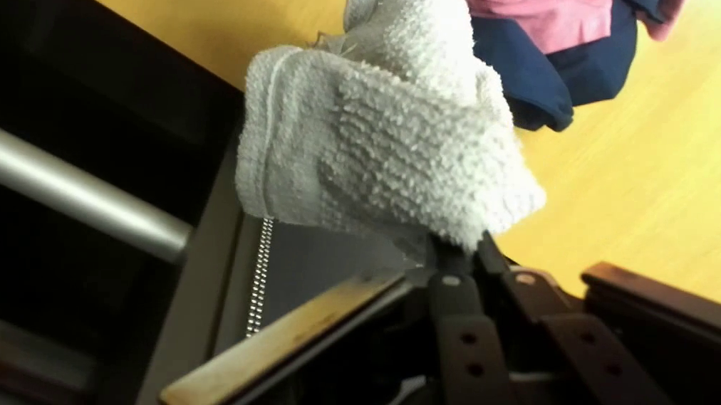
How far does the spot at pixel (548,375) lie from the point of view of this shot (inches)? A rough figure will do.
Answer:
4 in
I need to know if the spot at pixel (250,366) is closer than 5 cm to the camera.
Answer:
nope
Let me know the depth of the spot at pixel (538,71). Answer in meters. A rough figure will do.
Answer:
0.42 m
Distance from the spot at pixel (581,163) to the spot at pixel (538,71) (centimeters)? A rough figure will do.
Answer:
25 cm
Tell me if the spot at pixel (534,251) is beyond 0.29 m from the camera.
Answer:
yep
